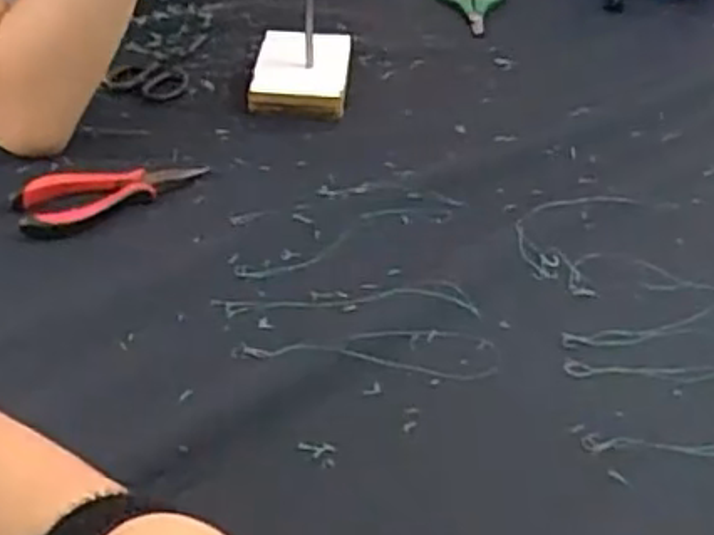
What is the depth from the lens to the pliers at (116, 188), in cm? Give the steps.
Opposite edges: (27, 181), (204, 175)
True span parallel to the image plane ≈ 11.3 cm
Span in pixels = √((204 - 27)² + (181 - 175)²) = 177 px
Focal length ≈ 940 px
Depth = focal length × true span / span in pixels = 940 × 11.3 / 177 = 60.0 cm
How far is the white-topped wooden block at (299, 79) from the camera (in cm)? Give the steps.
Opposite edges: (251, 73), (349, 73)
True span parallel to the image plane ≈ 7.5 cm
Span in pixels = 349 - 251 = 98 px
Depth = focal length × true span / span in pixels = 940 × 7.5 / 98 = 71.9 cm
